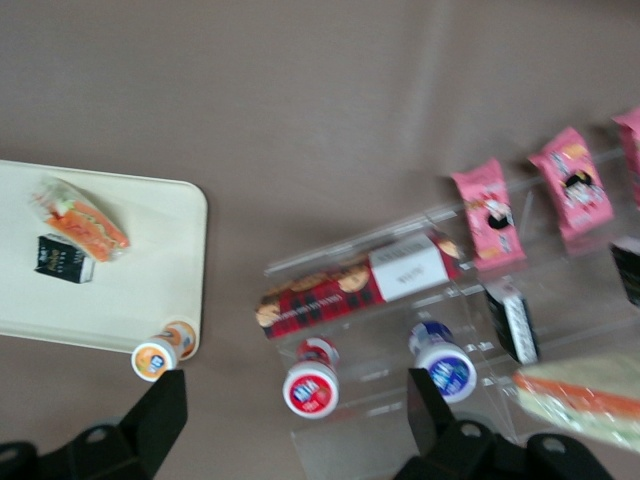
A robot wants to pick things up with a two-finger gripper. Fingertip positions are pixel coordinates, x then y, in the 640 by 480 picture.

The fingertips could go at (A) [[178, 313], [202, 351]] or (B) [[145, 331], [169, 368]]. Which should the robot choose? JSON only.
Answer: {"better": "B", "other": "misses"}

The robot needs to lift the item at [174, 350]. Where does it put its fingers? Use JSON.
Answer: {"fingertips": [[144, 331], [175, 363]]}

